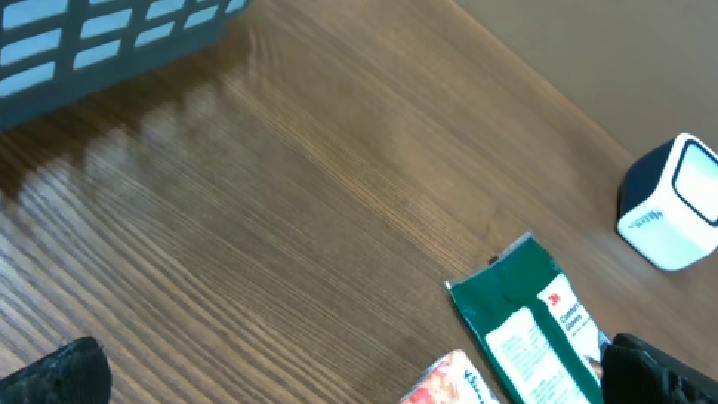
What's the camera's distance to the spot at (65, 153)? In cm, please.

~26 centimeters

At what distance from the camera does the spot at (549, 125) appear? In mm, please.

~563 millimeters

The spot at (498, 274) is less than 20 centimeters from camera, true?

no

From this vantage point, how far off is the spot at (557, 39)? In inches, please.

~23 inches

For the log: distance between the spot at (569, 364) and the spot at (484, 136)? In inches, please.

~9 inches

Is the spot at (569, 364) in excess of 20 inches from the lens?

no

